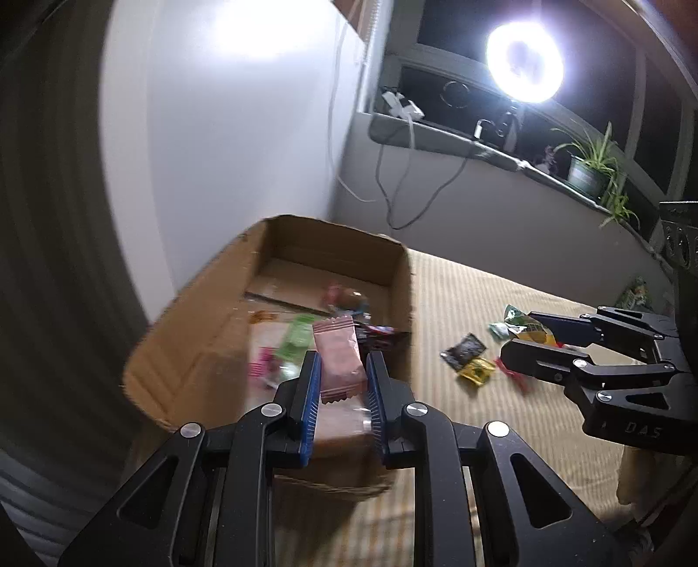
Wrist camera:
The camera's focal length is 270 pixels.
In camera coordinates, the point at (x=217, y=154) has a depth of 19 cm.
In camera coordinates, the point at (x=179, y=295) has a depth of 18 cm.
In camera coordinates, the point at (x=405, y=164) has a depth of 64 cm.
